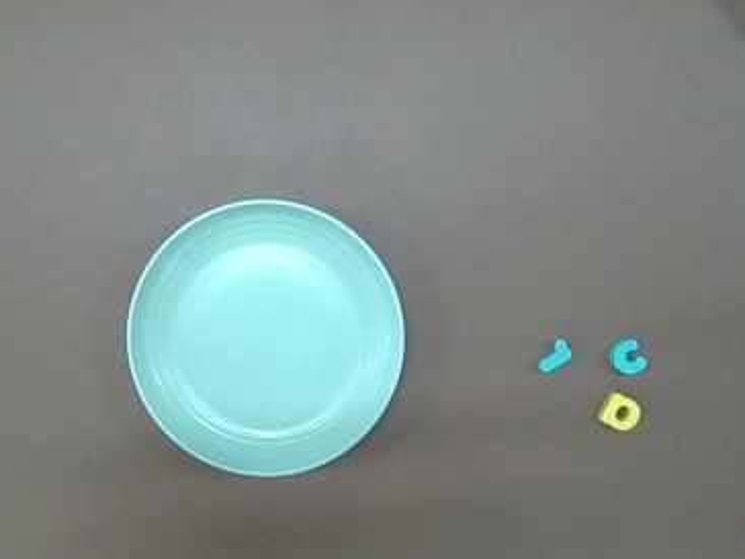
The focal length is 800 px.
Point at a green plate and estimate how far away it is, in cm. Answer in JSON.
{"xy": [267, 340], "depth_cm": 58.2}
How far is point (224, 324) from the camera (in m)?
0.582
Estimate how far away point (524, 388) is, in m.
0.584
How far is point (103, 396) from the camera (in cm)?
59.4
